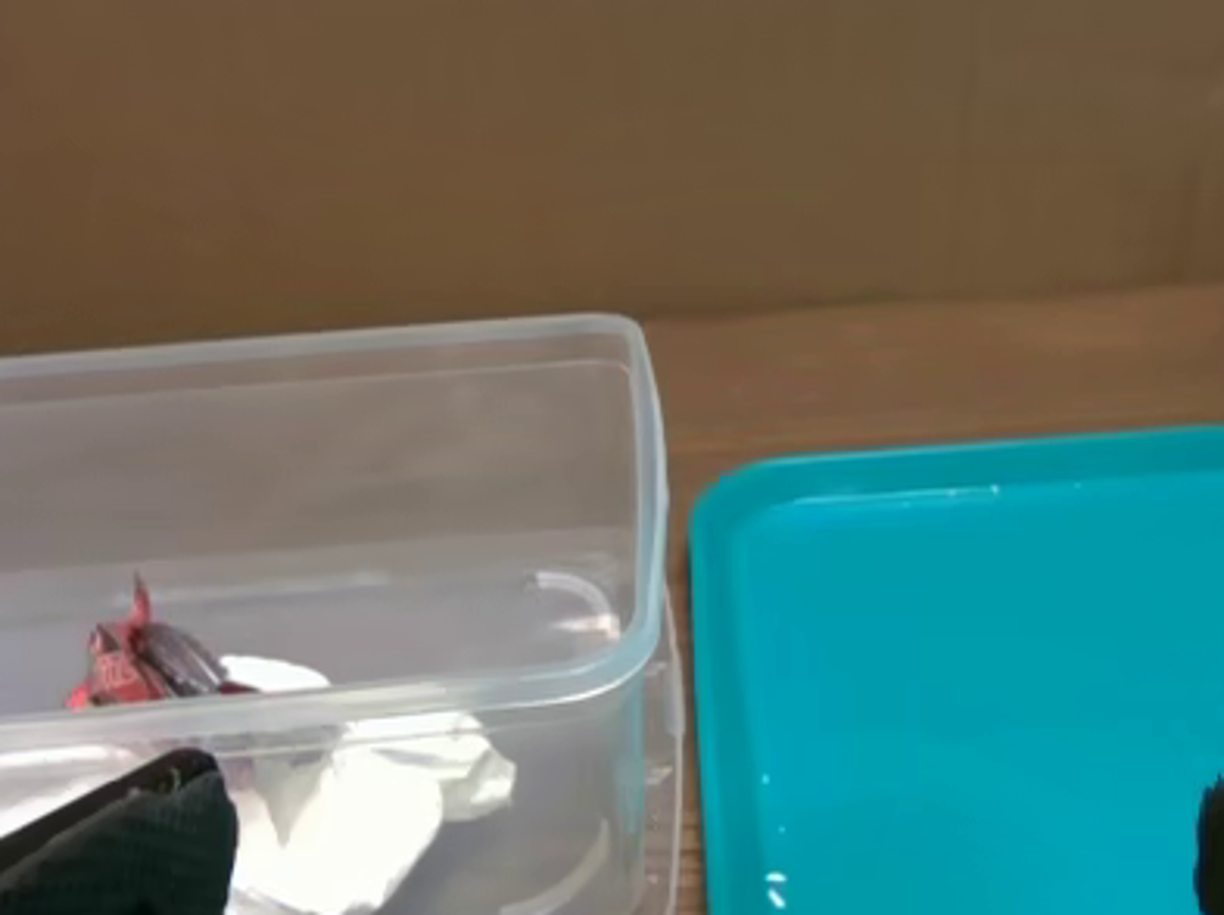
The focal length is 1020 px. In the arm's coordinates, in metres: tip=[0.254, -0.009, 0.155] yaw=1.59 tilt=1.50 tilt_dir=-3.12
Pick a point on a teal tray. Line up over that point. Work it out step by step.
Teal tray: pixel (1026, 630)
Spot straight below the gripper: below the image
Error right in the image ≈ 0.101 m
Error up in the image ≈ 0.212 m
Image right, in the arm's axes = (cos(yaw), sin(yaw)) = (cos(1.59), sin(1.59)) = (-0.019, 1.000)
Image up, in the arm's axes = (-sin(yaw), cos(yaw)) = (-1.000, -0.019)
Move = error right * image right + error up * image up = 0.101 * (-0.019, 1.000) + 0.212 * (-1.000, -0.019) = (-0.214, 0.097) m
New position = tip + move = (0.254, -0.009) + (-0.214, 0.097) = (0.040, 0.088) m
Distance to move = sqrt((-0.214)^2 + 0.097^2) = 0.235 m
Lined up already (within 0.02 m)? 0.235 >= 0.02, so no
